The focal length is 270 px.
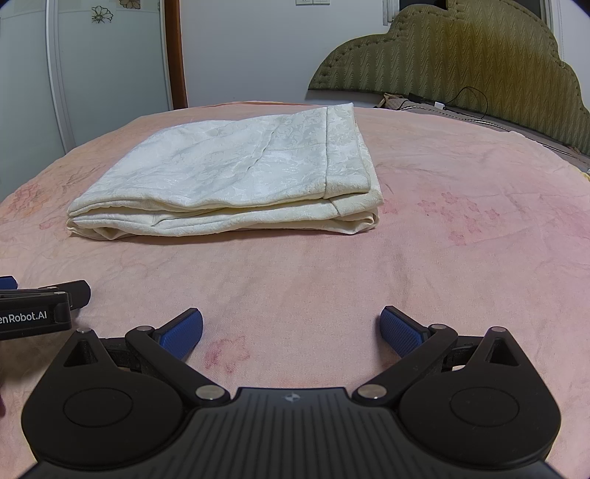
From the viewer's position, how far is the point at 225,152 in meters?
0.27

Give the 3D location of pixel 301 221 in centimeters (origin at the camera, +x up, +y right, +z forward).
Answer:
(2.0, 0.2, 19.6)

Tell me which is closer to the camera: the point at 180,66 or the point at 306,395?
the point at 306,395

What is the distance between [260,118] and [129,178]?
17.7cm

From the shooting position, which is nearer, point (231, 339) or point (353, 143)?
point (231, 339)

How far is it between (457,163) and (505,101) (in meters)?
1.30

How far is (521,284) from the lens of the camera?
15.5 centimetres

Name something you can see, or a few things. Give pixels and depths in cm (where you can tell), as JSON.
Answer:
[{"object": "pants", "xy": [236, 173], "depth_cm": 23.0}, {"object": "olive quilted headboard", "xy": [461, 55], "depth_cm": 92.6}, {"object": "black cable", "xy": [486, 101]}]

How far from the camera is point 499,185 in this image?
285 mm

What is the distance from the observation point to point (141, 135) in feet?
1.49

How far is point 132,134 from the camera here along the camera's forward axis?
47.3 centimetres

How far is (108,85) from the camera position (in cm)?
82.3

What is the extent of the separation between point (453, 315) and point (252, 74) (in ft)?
5.04

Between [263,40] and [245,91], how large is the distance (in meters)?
0.32

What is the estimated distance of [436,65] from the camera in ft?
3.29

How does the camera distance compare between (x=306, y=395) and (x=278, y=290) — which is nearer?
(x=306, y=395)

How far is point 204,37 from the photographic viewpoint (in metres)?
1.13

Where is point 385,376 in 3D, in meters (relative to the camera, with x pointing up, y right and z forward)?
(-0.033, 0.023, 0.063)
